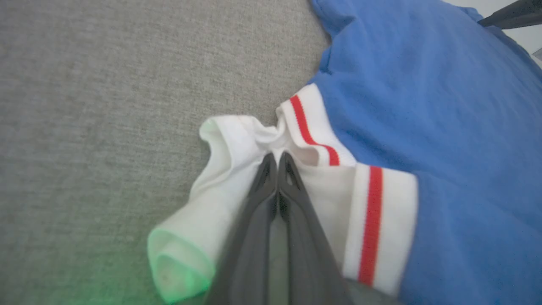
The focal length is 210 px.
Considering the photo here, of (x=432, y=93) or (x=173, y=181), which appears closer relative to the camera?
(x=173, y=181)

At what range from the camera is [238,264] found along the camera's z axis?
55mm

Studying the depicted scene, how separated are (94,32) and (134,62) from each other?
0.076 feet

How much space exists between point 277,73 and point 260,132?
0.035 meters

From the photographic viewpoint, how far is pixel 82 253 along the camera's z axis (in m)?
0.063

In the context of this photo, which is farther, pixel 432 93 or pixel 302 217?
pixel 432 93

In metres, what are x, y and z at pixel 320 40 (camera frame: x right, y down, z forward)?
(0.030, -0.063, 0.124)

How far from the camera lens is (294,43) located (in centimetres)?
11.7

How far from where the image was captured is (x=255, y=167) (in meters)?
0.089

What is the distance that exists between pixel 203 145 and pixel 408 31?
6.50 inches

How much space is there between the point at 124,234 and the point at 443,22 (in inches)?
10.07

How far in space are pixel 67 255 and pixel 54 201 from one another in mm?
18

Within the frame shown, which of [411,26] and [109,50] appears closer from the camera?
[109,50]

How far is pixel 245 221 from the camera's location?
0.067 metres

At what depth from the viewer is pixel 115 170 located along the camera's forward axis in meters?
0.073

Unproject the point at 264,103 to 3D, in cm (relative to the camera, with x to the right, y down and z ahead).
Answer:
(-0.3, -2.0, 9.8)

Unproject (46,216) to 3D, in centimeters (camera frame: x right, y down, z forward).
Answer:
(-7.3, 2.4, 6.3)

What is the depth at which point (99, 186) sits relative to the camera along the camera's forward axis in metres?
0.070

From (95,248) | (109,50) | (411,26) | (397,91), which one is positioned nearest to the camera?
(95,248)

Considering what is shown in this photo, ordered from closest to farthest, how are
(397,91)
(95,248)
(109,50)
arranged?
(95,248) → (109,50) → (397,91)

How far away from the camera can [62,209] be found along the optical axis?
2.57 inches

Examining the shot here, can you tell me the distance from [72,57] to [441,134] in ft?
0.642

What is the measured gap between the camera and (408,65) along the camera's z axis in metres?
0.135
